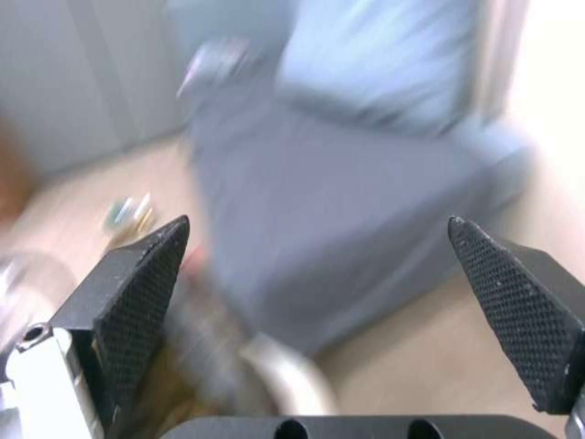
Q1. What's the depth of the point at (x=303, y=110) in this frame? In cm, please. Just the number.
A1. 66.1

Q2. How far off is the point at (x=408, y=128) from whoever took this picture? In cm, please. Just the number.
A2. 56.7

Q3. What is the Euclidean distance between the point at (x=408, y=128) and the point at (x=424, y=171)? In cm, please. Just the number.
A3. 7.0

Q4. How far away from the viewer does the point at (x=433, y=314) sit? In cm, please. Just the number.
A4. 68.1

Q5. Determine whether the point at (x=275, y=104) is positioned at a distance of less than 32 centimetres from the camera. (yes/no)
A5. no

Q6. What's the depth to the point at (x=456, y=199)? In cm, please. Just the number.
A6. 56.4

